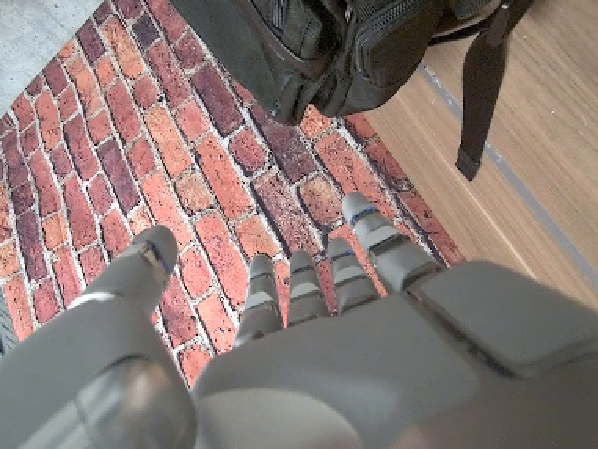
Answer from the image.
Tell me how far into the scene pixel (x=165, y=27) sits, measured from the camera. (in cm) About 83.1cm from the camera.
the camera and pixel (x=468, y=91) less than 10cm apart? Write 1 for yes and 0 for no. 0
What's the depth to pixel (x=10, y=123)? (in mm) Its depth is about 912mm.
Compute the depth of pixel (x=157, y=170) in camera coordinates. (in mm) I'd say 732mm.
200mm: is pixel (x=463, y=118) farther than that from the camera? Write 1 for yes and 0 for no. 1
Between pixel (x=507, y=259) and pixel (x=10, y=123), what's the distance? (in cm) Straight line: 120.9cm.
